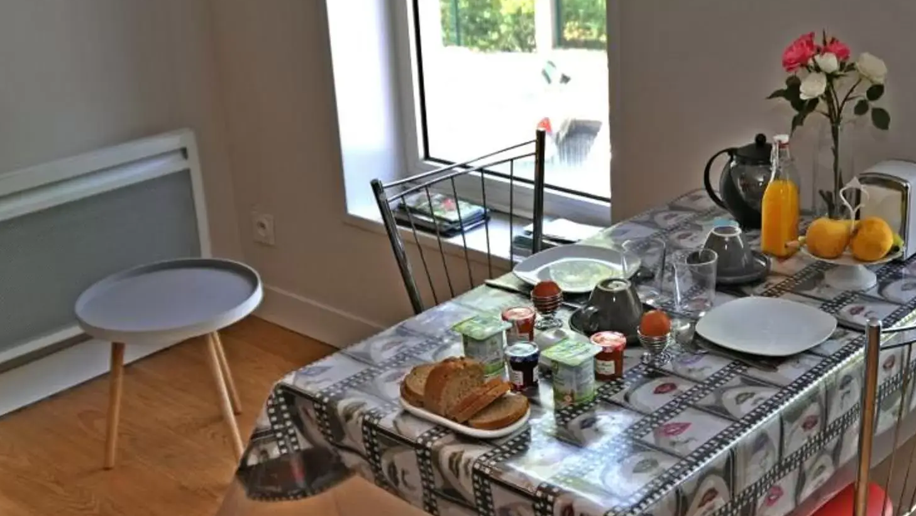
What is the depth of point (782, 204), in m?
2.324
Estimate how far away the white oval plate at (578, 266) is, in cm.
229.5
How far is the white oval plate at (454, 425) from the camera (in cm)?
178.3
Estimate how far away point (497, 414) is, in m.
1.793
